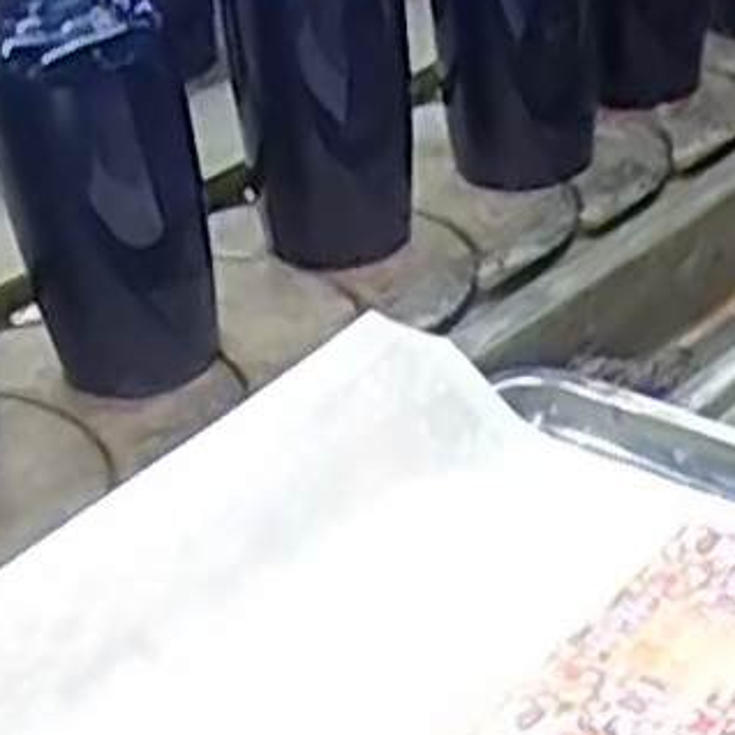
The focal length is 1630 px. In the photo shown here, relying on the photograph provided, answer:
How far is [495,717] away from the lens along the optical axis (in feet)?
1.836

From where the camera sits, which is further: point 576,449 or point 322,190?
point 322,190

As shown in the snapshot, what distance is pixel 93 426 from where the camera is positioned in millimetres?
727

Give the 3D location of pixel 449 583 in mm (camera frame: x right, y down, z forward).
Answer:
(31, 83, 621)

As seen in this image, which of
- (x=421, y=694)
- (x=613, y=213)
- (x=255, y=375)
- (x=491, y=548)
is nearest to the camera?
(x=421, y=694)

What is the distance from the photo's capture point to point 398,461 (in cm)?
66.7

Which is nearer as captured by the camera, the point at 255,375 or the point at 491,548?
the point at 491,548

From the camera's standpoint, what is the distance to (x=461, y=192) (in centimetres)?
89.0

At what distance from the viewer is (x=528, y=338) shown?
73.3cm

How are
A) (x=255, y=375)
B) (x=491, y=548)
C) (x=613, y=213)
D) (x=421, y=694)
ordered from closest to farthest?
(x=421, y=694) → (x=491, y=548) → (x=255, y=375) → (x=613, y=213)

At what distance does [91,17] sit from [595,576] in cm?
30.6

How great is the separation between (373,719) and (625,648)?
0.095m

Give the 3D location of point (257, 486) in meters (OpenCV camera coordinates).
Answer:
(-0.043, 0.047, 0.647)

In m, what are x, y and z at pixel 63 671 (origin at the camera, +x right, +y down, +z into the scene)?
(-0.111, 0.110, 0.587)

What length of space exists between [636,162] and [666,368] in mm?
152

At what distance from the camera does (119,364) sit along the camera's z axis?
29.32 inches

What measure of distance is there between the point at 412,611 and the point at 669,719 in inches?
4.36

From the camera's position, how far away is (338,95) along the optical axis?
794 mm

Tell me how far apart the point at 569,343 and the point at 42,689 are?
0.299m

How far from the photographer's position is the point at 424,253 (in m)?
0.823

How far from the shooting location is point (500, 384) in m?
0.717

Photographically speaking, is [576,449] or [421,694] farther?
[576,449]

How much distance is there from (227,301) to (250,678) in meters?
0.259
